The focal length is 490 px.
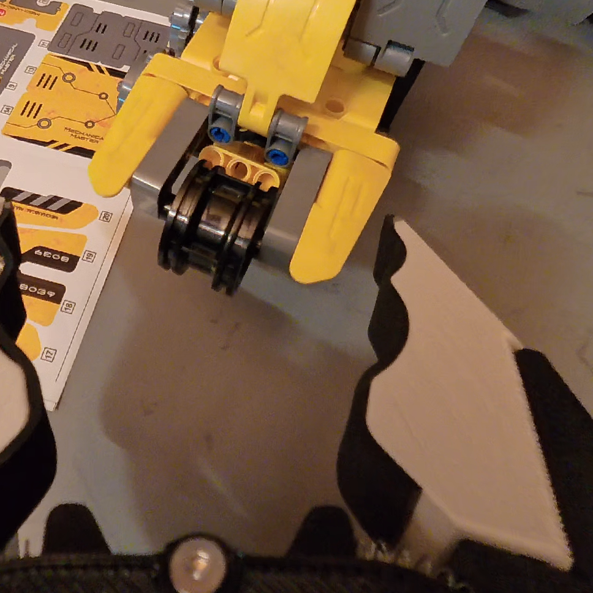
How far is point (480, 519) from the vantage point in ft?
0.225

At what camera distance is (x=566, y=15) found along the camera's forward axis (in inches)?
4.93

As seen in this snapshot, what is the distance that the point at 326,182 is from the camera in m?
0.119

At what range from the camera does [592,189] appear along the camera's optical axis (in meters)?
0.242

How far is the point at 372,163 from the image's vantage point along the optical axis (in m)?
0.123

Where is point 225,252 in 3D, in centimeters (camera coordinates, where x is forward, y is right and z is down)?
(11.6, -1.8, -1.1)

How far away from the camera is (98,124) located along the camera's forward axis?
194 mm

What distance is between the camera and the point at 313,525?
2.56 inches

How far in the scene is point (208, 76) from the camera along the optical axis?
0.395 feet

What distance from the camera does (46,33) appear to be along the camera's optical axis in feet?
0.675
